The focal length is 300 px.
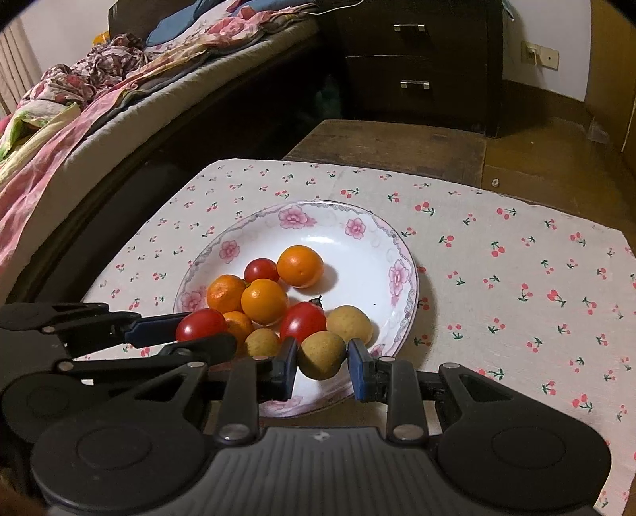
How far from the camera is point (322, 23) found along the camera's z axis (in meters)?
0.682

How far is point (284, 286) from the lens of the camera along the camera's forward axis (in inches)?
9.51

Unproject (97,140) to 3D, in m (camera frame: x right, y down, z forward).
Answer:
(-0.313, -0.189, 0.294)

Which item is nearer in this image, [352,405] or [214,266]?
[352,405]

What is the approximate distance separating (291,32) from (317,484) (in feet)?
2.951

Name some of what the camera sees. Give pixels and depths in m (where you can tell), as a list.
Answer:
- tan round fruit [322,354]: 0.133 m
- dark drawer chest [421,64]: 0.694 m
- bed [80,119]

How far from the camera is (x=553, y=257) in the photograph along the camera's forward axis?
0.664 feet

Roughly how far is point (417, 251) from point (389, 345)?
4.27 inches

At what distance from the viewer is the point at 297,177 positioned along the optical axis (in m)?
0.345

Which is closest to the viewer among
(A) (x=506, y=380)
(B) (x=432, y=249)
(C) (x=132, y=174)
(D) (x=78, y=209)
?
(A) (x=506, y=380)

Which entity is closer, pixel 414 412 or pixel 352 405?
pixel 414 412

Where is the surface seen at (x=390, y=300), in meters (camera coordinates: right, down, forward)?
(0.049, 0.017, 0.203)

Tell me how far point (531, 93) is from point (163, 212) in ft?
4.513

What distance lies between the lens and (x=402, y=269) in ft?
0.659

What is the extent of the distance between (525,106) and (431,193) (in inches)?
46.21

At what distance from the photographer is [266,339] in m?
0.190

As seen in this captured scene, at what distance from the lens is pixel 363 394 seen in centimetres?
9.9

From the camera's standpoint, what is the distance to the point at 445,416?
2.92 inches
